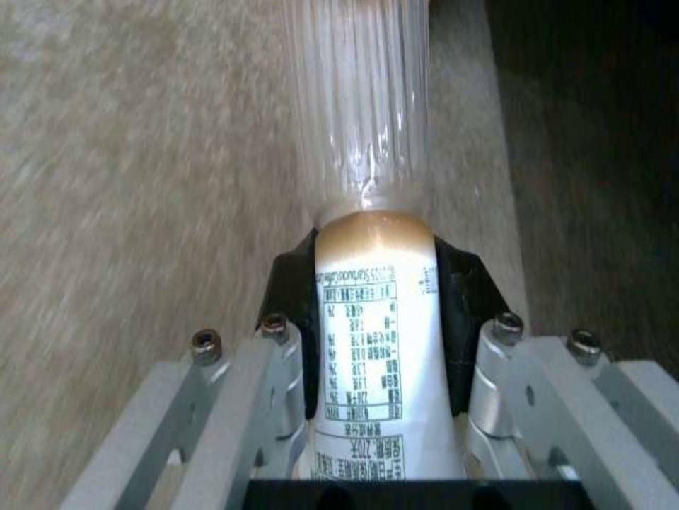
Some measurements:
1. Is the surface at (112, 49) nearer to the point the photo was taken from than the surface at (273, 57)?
yes
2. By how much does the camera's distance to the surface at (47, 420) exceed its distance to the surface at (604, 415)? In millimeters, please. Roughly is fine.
approximately 110 millimeters
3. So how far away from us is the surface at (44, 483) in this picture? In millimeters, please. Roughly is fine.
approximately 167 millimeters
